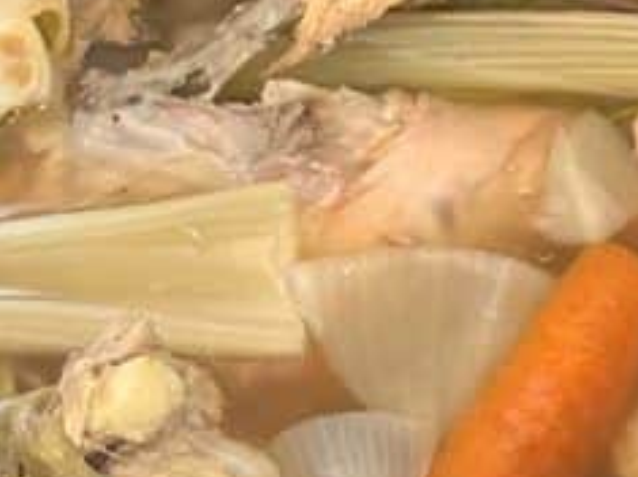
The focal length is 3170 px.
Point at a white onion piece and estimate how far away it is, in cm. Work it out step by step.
Pixel: (419, 323)
Edges: (310, 326), (530, 315)
Size in pixels = √((530 - 310)² + (326 - 315)²) = 220 px
Actual size ≈ 3.5 cm
Depth = focal length · actual size / size in pixels = 3170 · 3.5 / 220 = 50.4 cm
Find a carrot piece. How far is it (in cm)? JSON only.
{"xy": [544, 410], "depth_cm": 48.3}
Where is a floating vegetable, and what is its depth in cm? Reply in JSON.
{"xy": [598, 60], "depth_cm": 52.0}
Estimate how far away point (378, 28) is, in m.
0.53
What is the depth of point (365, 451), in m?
0.48
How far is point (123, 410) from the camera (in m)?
0.48
